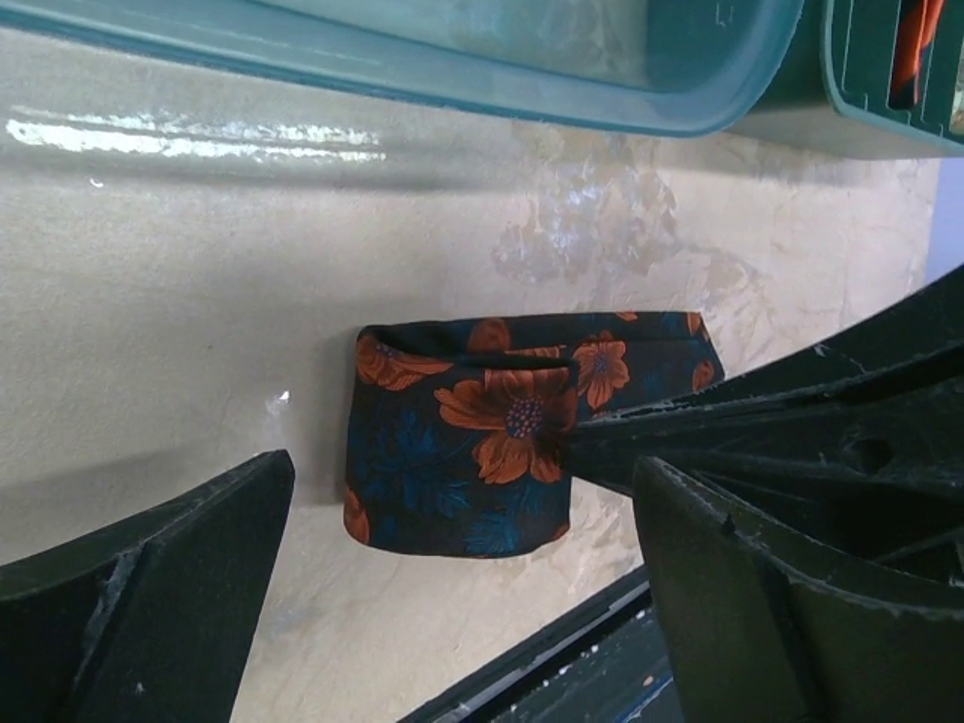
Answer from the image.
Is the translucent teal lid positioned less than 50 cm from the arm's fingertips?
yes
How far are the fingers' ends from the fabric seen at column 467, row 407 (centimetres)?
~2.2 cm
